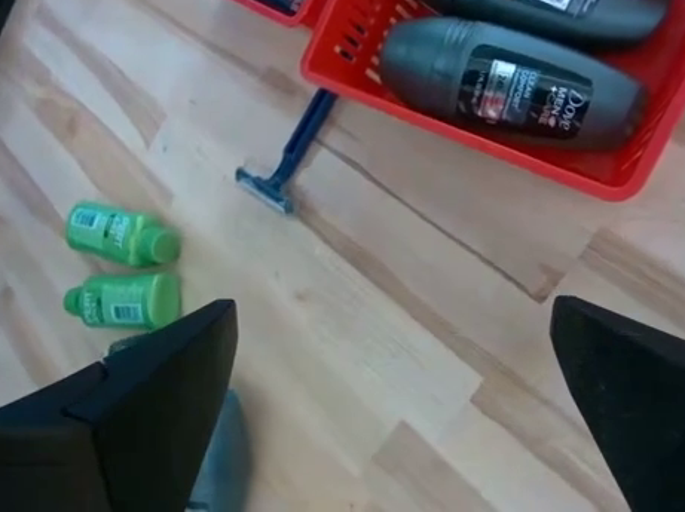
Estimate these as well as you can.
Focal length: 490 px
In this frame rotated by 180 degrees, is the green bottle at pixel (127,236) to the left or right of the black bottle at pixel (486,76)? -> right
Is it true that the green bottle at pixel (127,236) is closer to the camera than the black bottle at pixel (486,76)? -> no
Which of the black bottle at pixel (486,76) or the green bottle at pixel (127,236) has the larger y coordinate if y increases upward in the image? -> the black bottle
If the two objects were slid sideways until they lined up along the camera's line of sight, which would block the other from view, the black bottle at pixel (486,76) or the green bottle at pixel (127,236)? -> the black bottle
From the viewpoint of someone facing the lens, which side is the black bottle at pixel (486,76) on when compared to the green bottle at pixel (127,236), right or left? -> left
